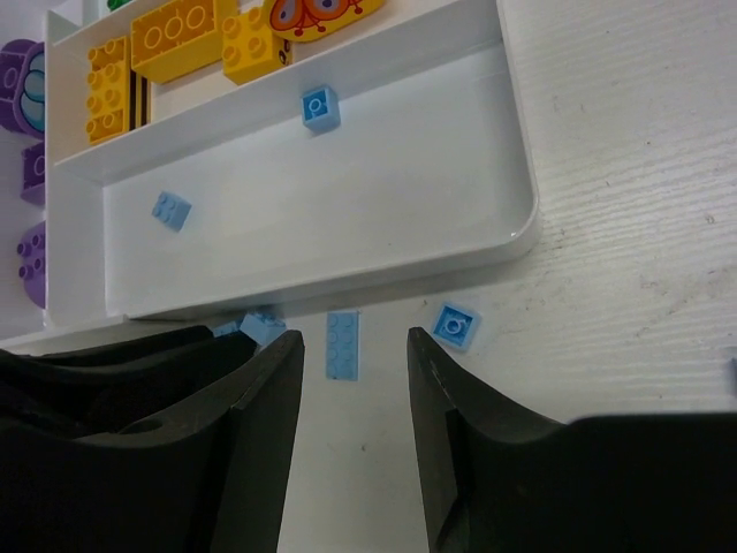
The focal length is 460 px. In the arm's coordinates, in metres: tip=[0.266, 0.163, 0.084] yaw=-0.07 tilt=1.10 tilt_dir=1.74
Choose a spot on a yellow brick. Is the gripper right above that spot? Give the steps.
Yellow brick: pixel (177, 37)
Spot straight below the gripper: (417, 343)
Gap right in the image ≈ -0.122 m
Gap up in the image ≈ 0.170 m
Image right, in the arm's axes = (cos(yaw), sin(yaw)) = (cos(-0.07), sin(-0.07)) = (0.998, -0.070)
Image up, in the arm's axes = (-sin(yaw), cos(yaw)) = (0.070, 0.998)
Move = gap right × image right + gap up × image up = -0.122 × (0.998, -0.070) + 0.170 × (0.070, 0.998) = (-0.110, 0.178) m
Target = tip + move = (0.266, 0.163) + (-0.110, 0.178) = (0.156, 0.341) m
Distance to move = √((-0.110)² + 0.178²) = 0.209 m
Lined up (within 0.02 m)? 0.209 ≥ 0.02, so no
